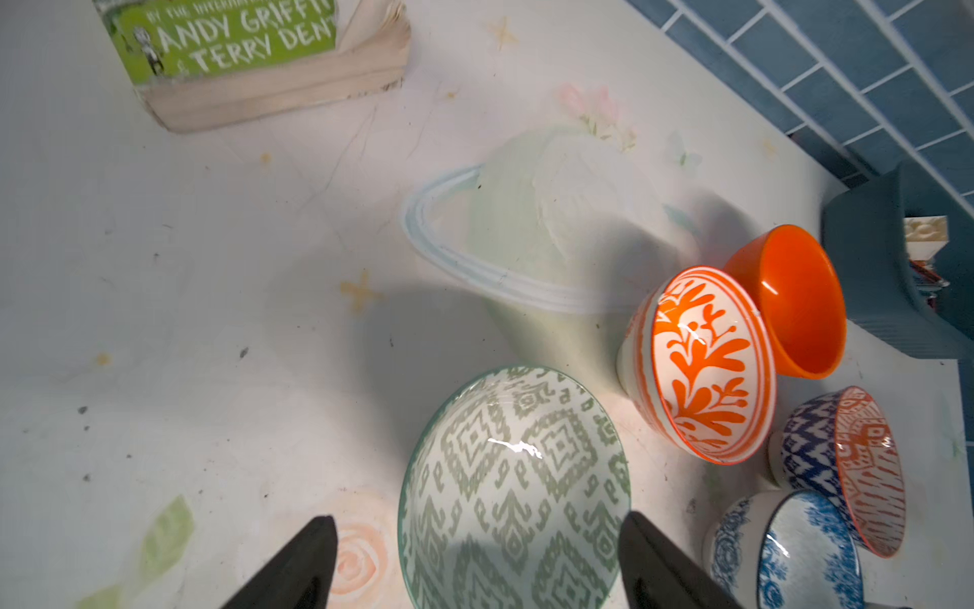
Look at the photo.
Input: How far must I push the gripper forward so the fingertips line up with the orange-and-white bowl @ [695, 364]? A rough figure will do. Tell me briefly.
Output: Close to 15 centimetres.
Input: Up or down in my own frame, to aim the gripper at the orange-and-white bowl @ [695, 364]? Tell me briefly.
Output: Move down.
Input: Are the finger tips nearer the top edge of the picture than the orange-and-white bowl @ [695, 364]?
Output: No.
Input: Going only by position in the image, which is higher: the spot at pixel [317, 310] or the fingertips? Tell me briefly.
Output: The spot at pixel [317, 310] is higher in the image.
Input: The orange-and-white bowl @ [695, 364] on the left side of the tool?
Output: No.
